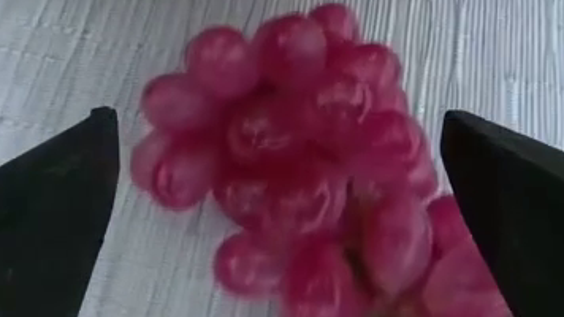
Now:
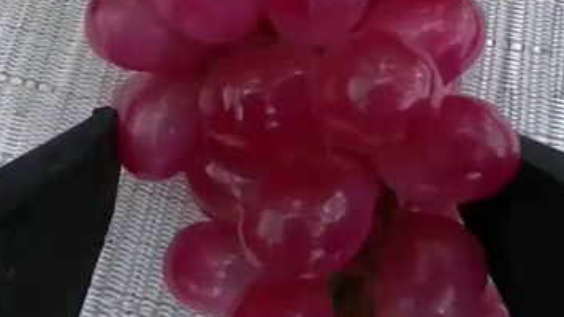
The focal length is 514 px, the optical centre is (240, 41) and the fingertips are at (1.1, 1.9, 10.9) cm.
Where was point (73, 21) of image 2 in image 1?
[83, 84]
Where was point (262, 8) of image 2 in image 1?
[261, 72]
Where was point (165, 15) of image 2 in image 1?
[200, 82]
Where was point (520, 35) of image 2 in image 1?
[424, 101]
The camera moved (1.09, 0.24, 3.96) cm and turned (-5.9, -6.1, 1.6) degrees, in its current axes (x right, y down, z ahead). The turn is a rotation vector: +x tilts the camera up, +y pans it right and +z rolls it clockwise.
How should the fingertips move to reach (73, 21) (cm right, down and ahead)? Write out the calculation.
In image 1: (83, 84)
Lens distortion: small
Corrected for the turn = (83, 84) rotated by (5.9, 6.1, -1.6) degrees = (142, 34)
Parallax in x = 142 - 73 = 69 px
Pixels from centre = 142 - 240 = -98 px
Depth = (focal length * move right - pixels from centre * move ahead) / parallax = (514 * 1.09 - (-98) * 3.96) / 69 = (560.26 - (-388.08)) / 69 = 948.34 / 69 = 13.7 cm
Right of the camera = (x - centre x) * depth / focal length = (73 - 240) * 13.7 / 514 = -4.5 cm
Down from the camera = (y - centre y) * depth / focal length = (21 - 41) * 13.7 / 514 = -0.5 cm
From the fingertips = (right, down, depth) - fingertips = (-4.5, -0.5, 13.7) - (1.1, 1.9, 10.9) = (-5.6, -2.4, 2.8) cm
Between the fingers? no
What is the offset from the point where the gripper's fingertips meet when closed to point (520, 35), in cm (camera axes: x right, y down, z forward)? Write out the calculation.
In image 1: (424, 101)
Lens distortion: small
Corrected for the turn = (424, 101) rotated by (5.9, 6.1, -1.6) degrees = (488, 43)
Parallax in x = 488 - 520 = -32 px
Pixels from centre = 488 - 240 = 248 px
Depth = (focal length * move right - pixels from centre * move ahead) / parallax = (514 * 1.09 - 248 * 3.96) / (-32) = (560.26 - 982.08) / (-32) = -421.82 / (-32) = 13.2 cm
Right of the camera = (x - centre x) * depth / focal length = (520 - 240) * 13.2 / 514 = 7.2 cm
Down from the camera = (y - centre y) * depth / focal length = (35 - 41) * 13.2 / 514 = -0.2 cm
From the fingertips = (right, down, depth) - fingertips = (7.2, -0.2, 13.2) - (1.1, 1.9, 10.9) = (6.1, -2.1, 2.3) cm
Between the fingers? no
